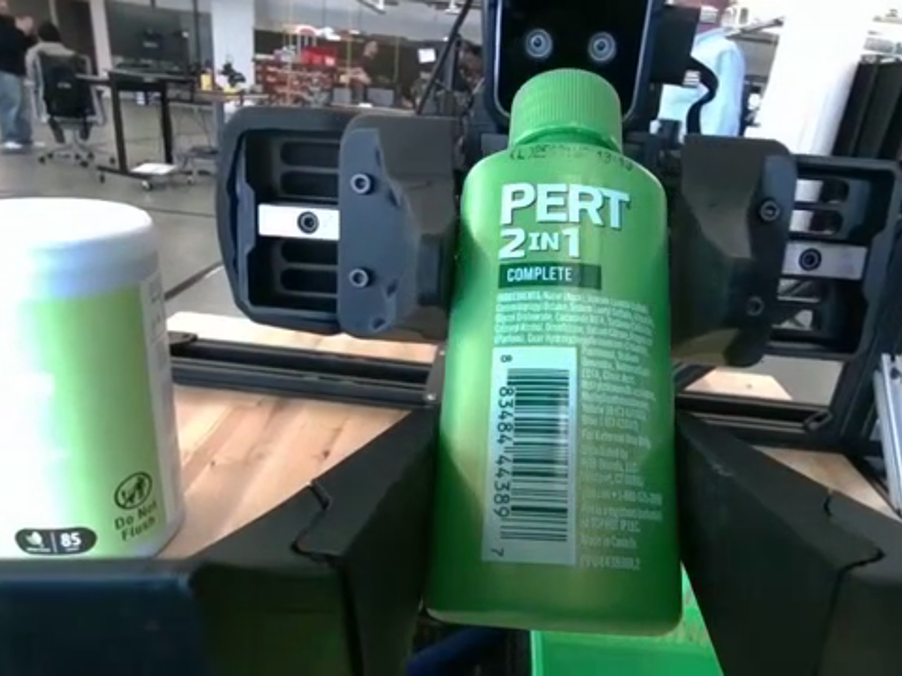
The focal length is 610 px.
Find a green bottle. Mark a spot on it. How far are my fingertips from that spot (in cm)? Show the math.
Where the fingertips would meet: pixel (550, 448), depth: about 11.0 cm
Green bottle: pixel (555, 528), depth: about 8.2 cm
Ahead = object depth - fingertip depth = 8.2 - 11.0 = -2.8 cm
Right of the fingertips: about -0.2 cm
Down from the fingertips: about 0.6 cm
Total distance = sqrt(ahead^2 + right^2 + down^2) = sqrt((-2.8)^2 + (-0.2)^2 + 0.6^2) = 2.9 cm
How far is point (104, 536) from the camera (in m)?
0.358
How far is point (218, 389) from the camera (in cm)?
60.7
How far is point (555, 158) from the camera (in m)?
0.103
